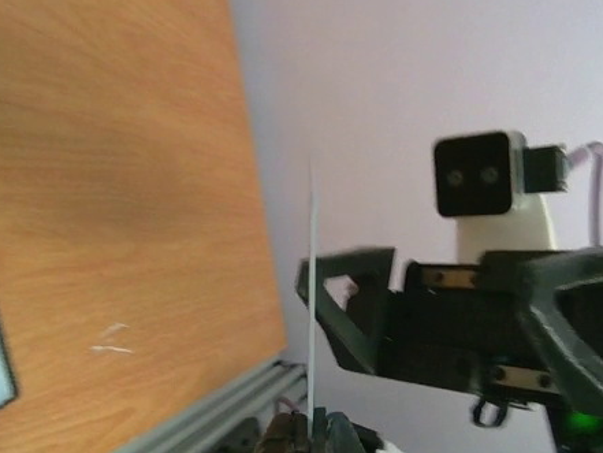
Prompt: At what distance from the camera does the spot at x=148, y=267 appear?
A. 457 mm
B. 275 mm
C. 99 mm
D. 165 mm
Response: A

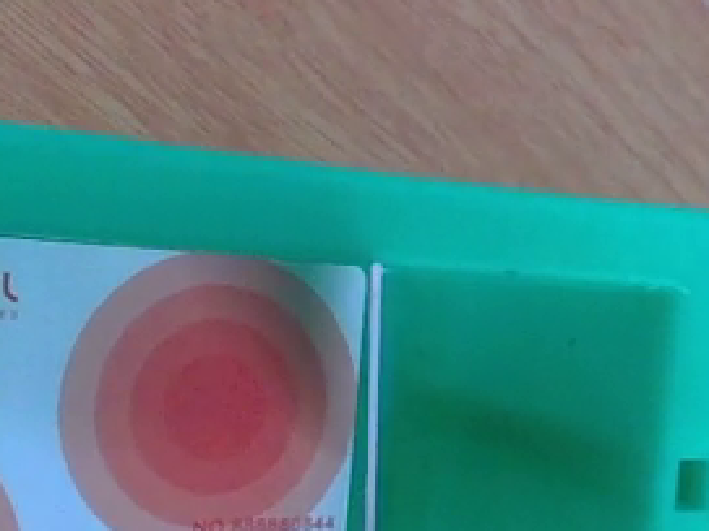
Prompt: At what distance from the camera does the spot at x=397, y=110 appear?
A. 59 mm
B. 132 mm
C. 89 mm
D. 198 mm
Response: D

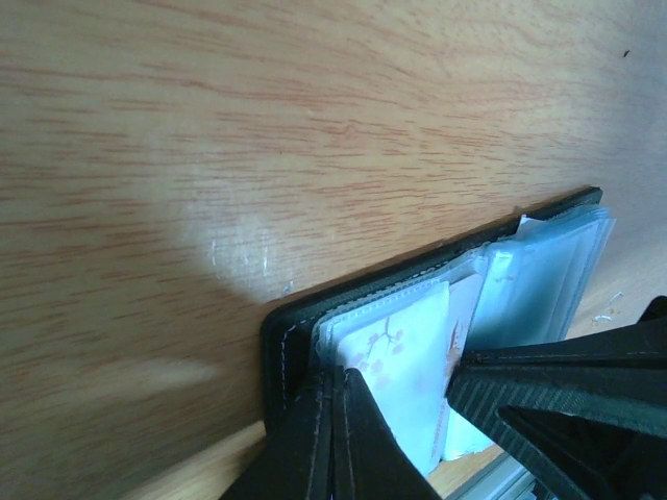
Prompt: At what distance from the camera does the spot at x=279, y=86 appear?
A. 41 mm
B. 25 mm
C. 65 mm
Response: C

